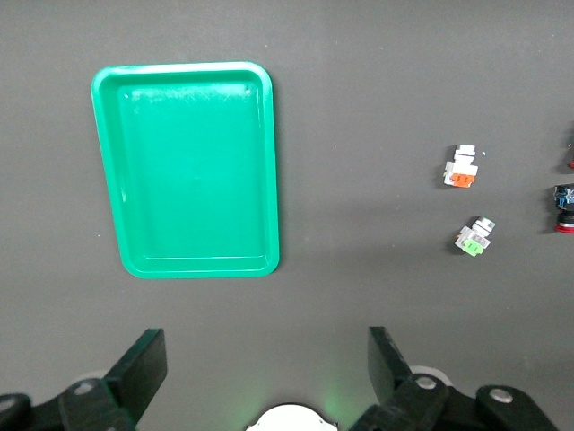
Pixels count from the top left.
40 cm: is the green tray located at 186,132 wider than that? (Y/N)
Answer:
N
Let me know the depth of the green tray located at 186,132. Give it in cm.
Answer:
about 54.0 cm
